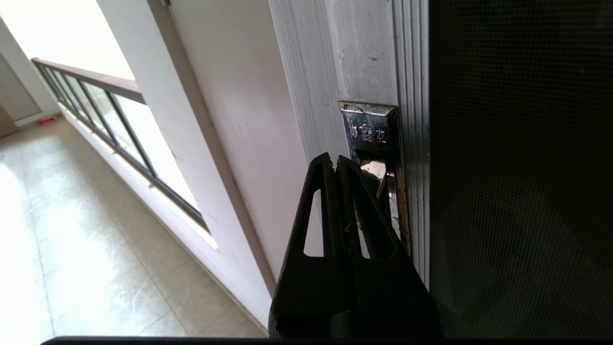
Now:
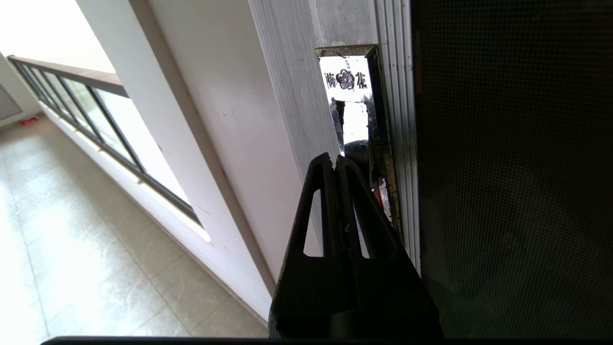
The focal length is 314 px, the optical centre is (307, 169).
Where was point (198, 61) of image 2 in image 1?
[217, 75]
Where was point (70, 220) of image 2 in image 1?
[81, 220]
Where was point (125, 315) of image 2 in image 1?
[130, 318]
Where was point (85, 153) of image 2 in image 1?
[100, 155]
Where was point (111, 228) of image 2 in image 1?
[120, 230]
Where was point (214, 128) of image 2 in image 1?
[228, 139]
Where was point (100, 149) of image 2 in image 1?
[114, 152]
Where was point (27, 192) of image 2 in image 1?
[41, 191]
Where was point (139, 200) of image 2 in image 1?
[149, 203]
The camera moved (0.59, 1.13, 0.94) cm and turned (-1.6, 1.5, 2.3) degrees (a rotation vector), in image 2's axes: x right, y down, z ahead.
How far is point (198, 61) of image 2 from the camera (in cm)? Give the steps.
Match in image 1: (217, 75)
Lens distortion: small
With the camera's turn undone = (217, 75) rotated by (1.6, -1.5, -2.3) degrees = (203, 68)
Shift in y = 68 - 61 = 7 px, too small to triangulate
Depth by eye ≈ 62.3 cm
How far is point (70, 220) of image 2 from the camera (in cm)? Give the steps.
Match in image 1: (81, 220)
Lens distortion: small
With the camera's turn undone = (81, 220) rotated by (1.6, -1.5, -2.3) degrees = (71, 221)
Shift in x = 71 - 70 = 1 px, too small to triangulate
Depth by eye ≈ 287.3 cm
